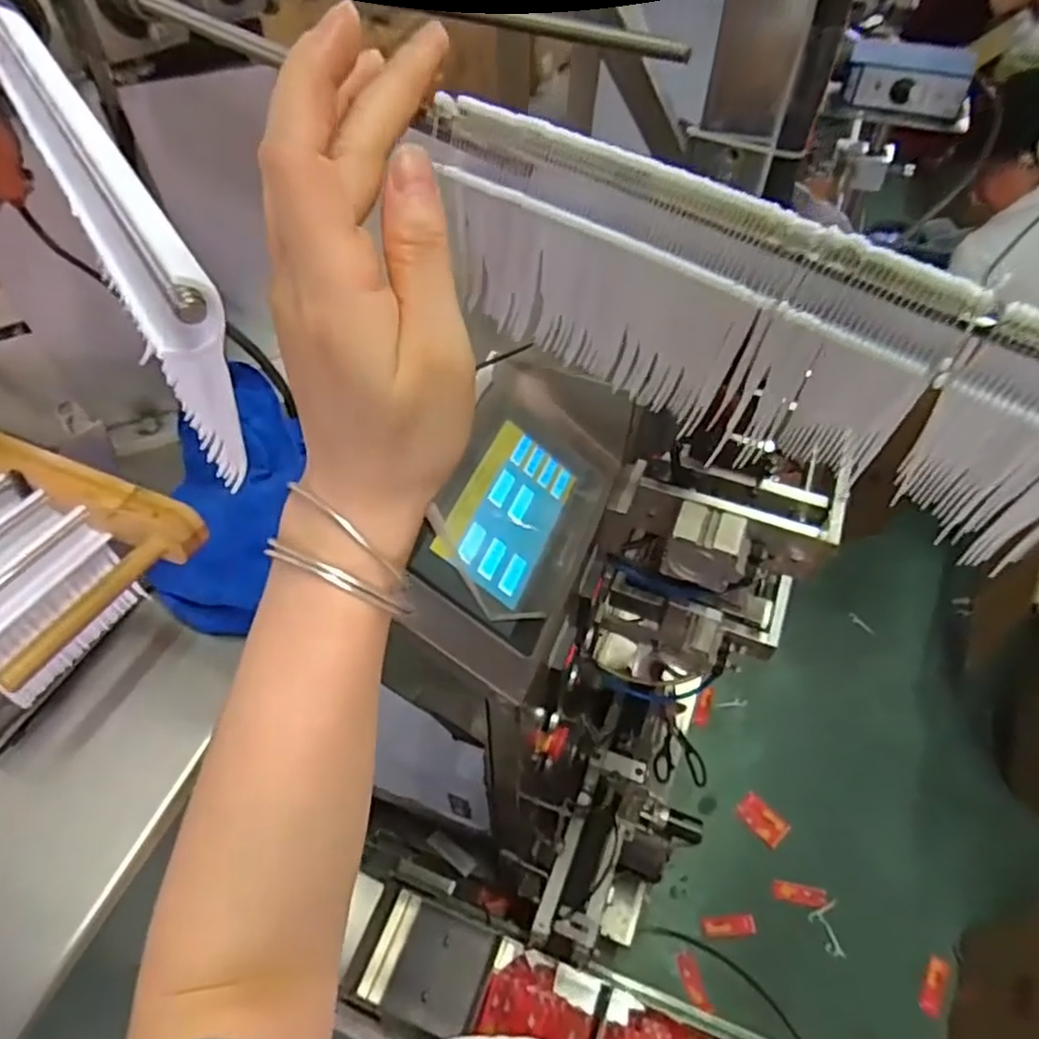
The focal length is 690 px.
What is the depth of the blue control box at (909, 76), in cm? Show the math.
Edge pixels: (847, 68), (969, 88)
Physical size ≈ 8.6 cm
Apparent size = √((969 - 847)² + (88 - 68)²) = 124 px
Depth = focal length × physical size / apparent size = 690 × 8.6 / 124 = 47.9 cm
